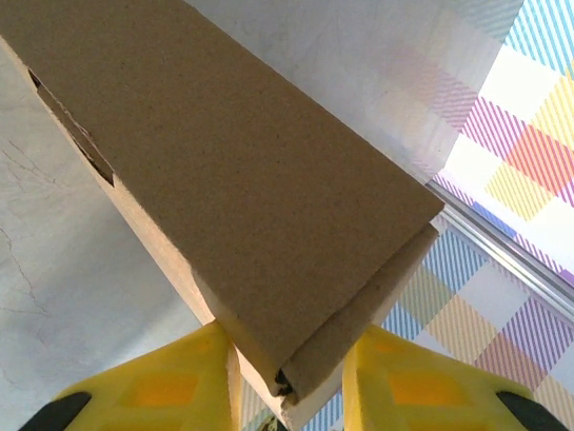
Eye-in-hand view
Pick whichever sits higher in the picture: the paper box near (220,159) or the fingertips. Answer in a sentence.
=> The paper box near (220,159) is higher in the picture.
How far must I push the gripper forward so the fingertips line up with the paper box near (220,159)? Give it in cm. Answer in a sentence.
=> In the gripper's forward direction, the gap from the tips to the paper box near (220,159) measures 1.3 cm.
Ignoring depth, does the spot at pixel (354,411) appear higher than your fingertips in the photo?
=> No.
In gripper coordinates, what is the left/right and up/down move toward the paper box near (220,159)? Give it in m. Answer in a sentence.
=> The in-plane displacement from the gripper axis to the paper box near (220,159) amounts to 0.015 m to the left and 0.040 m up.
